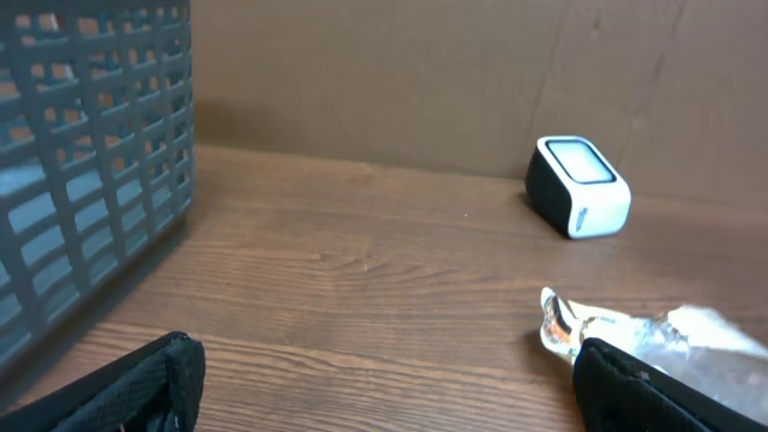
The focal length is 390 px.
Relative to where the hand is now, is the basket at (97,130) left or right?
left
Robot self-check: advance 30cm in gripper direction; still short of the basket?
no
